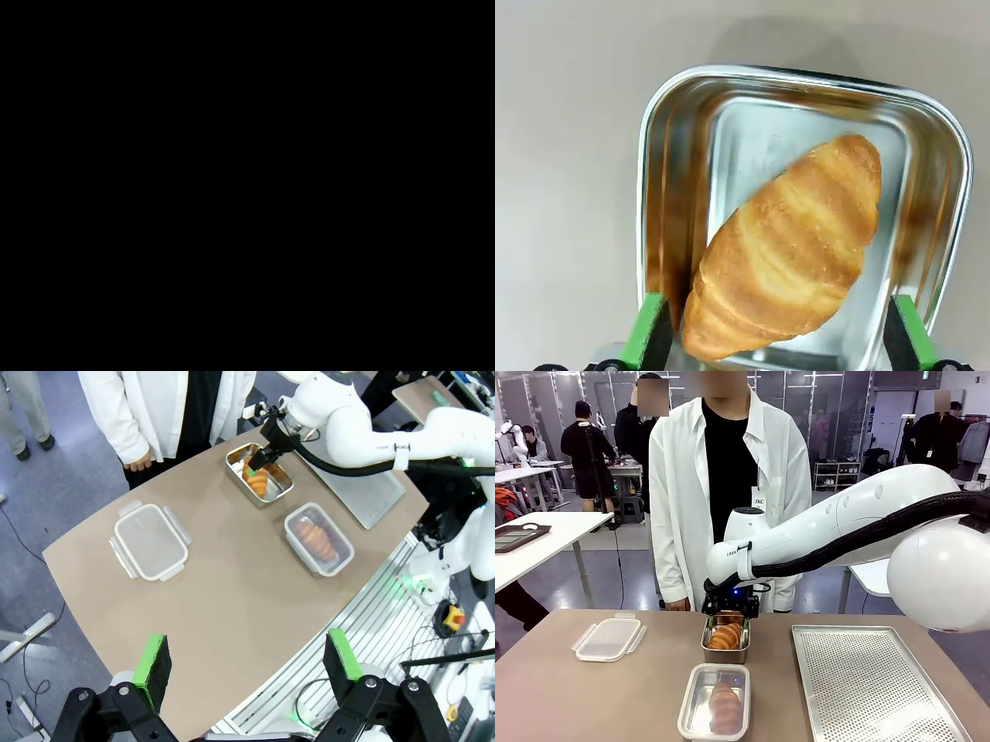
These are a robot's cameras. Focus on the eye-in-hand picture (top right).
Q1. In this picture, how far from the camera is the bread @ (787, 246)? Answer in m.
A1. around 0.157 meters

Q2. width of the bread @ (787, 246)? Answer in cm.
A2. around 6.5 centimeters

